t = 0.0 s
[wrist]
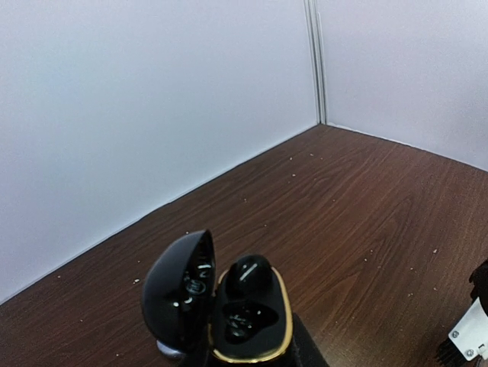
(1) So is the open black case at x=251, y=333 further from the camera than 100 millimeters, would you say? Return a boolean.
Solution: False
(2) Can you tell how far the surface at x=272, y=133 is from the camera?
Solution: Around 773 millimeters
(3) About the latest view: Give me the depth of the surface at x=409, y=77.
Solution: Around 590 millimeters
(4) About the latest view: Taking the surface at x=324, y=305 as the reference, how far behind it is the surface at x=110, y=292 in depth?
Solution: Around 71 millimeters
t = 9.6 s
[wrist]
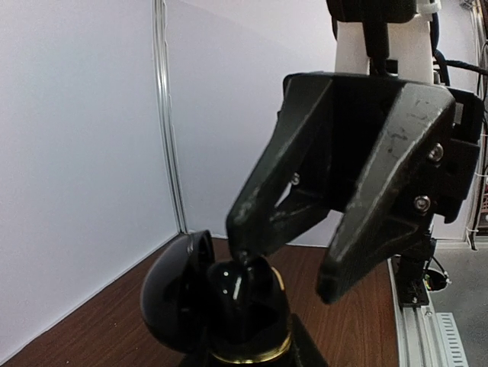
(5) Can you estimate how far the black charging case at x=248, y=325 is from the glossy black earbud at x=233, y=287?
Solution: Around 13 millimeters
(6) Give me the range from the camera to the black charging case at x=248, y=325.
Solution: Around 70 millimeters
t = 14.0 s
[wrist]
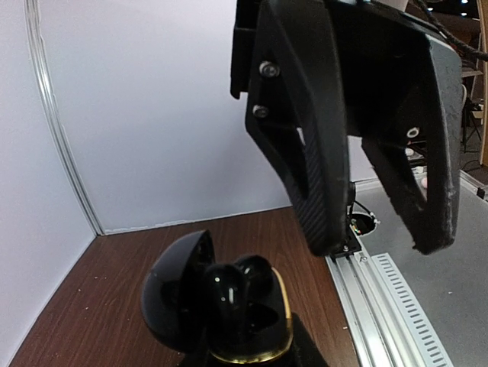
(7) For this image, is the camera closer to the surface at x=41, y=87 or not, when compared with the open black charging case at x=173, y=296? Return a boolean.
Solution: False
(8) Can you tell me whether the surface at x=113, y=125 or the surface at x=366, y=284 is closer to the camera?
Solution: The surface at x=366, y=284
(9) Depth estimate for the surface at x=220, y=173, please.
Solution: Around 745 millimeters
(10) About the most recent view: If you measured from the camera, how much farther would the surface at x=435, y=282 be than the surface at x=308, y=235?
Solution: Around 289 millimeters
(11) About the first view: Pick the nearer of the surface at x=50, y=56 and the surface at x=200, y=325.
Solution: The surface at x=200, y=325
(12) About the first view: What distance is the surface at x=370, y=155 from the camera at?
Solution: Around 626 millimeters
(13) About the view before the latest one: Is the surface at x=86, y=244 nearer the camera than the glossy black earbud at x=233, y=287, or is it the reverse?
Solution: The glossy black earbud at x=233, y=287
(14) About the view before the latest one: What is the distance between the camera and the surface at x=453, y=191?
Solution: Around 88 millimeters
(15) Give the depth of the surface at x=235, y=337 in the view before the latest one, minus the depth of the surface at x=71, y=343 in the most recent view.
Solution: -303 millimeters
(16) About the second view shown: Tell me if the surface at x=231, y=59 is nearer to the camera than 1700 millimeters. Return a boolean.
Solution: True
